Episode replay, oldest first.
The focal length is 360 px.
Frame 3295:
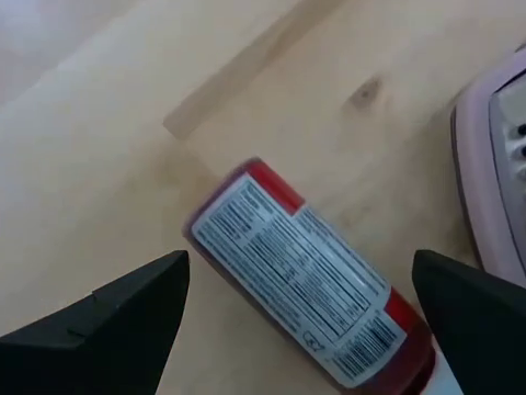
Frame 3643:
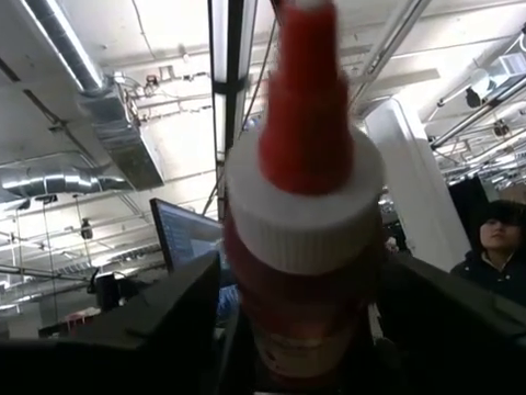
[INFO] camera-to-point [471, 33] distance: 3223 millimetres
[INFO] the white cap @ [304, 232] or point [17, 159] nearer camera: The white cap @ [304, 232]
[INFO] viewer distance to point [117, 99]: 2515 millimetres
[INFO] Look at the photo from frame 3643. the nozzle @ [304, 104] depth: 50 millimetres
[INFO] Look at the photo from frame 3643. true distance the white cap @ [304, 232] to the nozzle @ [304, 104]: 20 millimetres
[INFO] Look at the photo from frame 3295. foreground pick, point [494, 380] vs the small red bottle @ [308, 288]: Point [494, 380]
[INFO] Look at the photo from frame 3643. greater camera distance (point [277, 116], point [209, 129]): Point [209, 129]
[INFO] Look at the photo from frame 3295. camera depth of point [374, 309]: 98 millimetres
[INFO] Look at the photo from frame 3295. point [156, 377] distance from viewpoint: 84 millimetres
